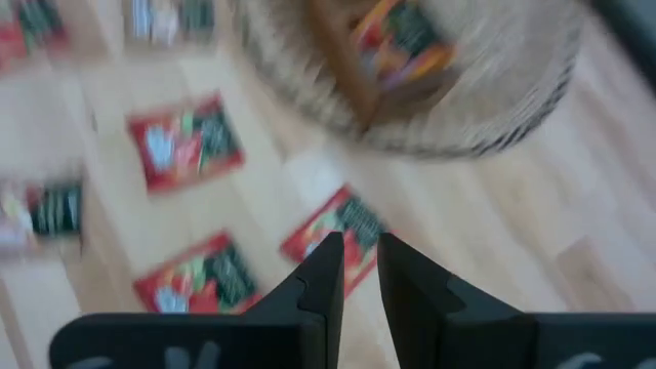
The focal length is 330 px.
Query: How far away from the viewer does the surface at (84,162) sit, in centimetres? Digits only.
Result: 25.8
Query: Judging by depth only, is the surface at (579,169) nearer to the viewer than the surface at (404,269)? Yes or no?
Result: no
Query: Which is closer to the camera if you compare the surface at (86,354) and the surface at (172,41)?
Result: surface at (86,354)
